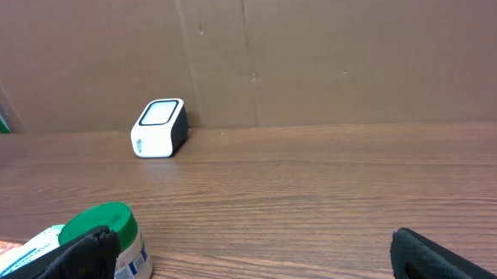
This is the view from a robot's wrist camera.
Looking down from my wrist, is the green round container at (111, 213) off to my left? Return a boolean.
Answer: true
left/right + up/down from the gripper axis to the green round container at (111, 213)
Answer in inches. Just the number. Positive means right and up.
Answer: -5.9, -4.4
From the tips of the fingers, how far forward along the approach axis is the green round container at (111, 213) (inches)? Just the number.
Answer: 5.8
